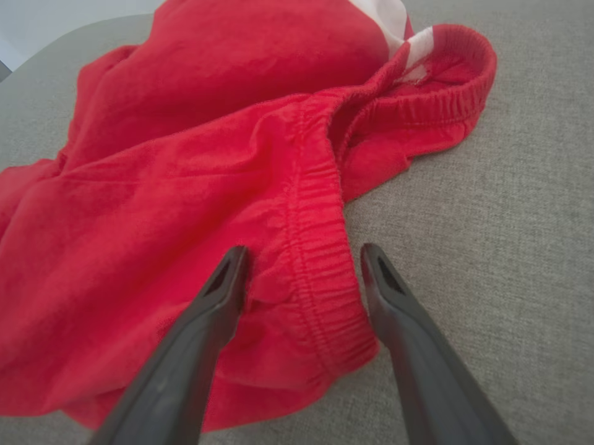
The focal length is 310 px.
[INFO] depth to the elastic waistband at (320,266) (centimeters): 9
[INFO] the spot at (401,53) observed depth (centimeters): 13
[INFO] the spot at (300,413) distance to camera (centimeters): 11
[INFO] direct distance the elastic waistband at (320,266)–the spot at (109,22) (centimeters): 45
[INFO] the spot at (411,418) to the spot at (331,170) dist (centimeters): 7
[INFO] nearer to lens (the spot at (331,334) / the spot at (131,133)): spot at (331,334)
